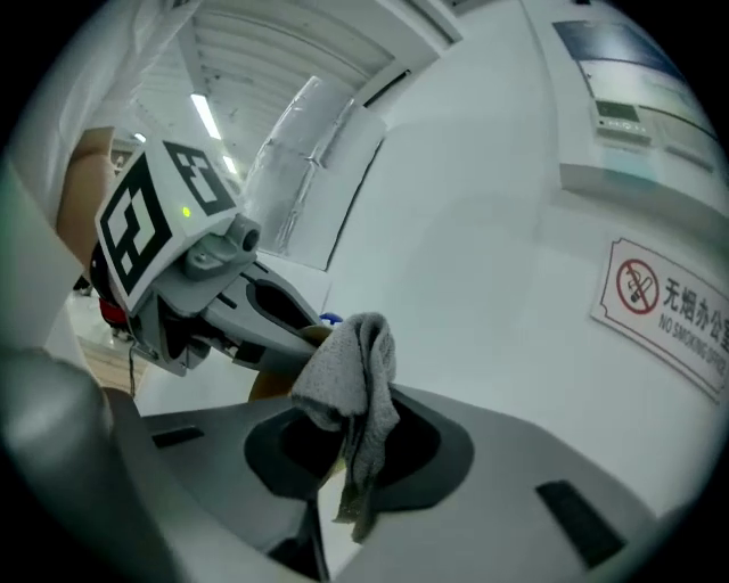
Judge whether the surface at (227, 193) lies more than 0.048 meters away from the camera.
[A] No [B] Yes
B
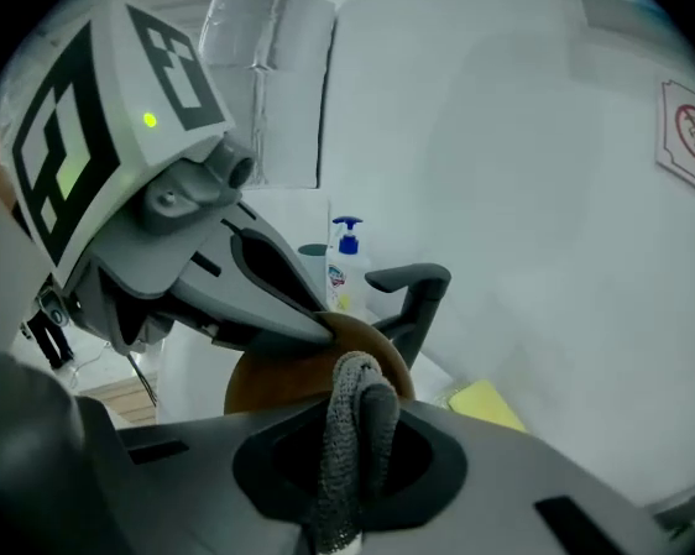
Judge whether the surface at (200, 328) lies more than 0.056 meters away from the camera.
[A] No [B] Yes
B
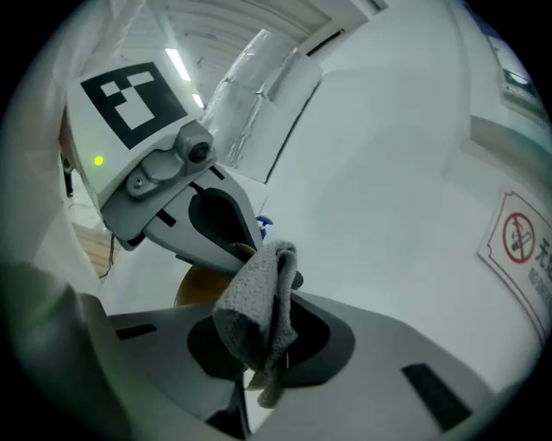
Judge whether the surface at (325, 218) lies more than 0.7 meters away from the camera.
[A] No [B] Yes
A
